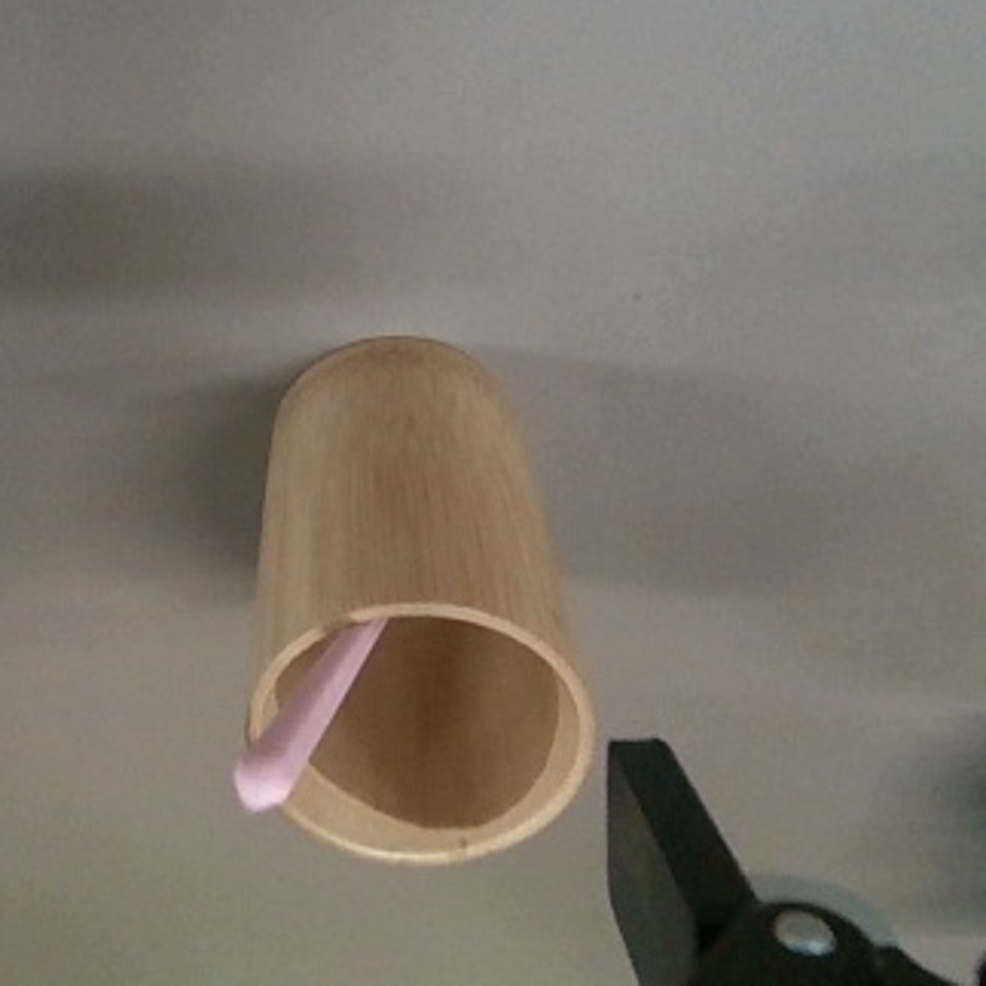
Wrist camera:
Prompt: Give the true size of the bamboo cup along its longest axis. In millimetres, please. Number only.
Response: 142

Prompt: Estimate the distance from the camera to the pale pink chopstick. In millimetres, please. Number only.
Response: 259

